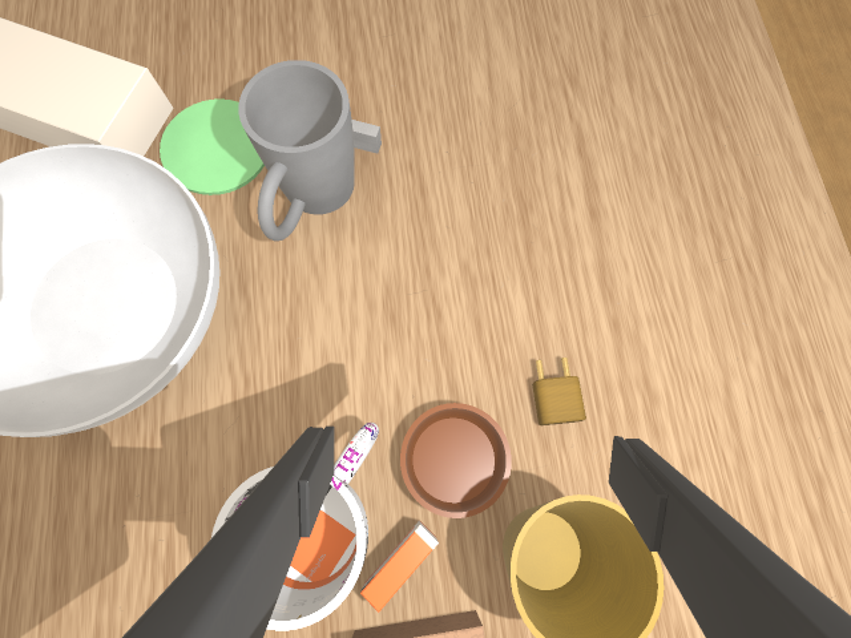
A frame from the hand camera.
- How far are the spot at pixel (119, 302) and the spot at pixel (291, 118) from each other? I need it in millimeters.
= 188
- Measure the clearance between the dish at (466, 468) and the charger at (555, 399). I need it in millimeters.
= 29
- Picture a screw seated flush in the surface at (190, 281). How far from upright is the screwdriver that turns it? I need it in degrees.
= 30
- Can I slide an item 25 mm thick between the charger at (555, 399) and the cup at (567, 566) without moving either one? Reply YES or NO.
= YES
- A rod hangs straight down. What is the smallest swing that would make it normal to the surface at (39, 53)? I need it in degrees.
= 0
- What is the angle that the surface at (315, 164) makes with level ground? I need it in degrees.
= 88
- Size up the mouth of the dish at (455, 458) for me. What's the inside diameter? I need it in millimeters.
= 67
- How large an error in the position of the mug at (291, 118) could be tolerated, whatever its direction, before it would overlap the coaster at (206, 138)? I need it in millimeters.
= 19
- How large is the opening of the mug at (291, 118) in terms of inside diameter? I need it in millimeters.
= 62
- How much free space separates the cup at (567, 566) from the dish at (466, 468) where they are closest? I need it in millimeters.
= 17
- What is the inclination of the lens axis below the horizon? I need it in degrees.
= 74
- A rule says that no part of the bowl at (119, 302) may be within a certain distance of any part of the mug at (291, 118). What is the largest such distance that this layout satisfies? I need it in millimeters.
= 32
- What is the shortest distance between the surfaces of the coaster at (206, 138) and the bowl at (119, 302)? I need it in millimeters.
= 32
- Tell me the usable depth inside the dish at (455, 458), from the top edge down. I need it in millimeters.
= 19
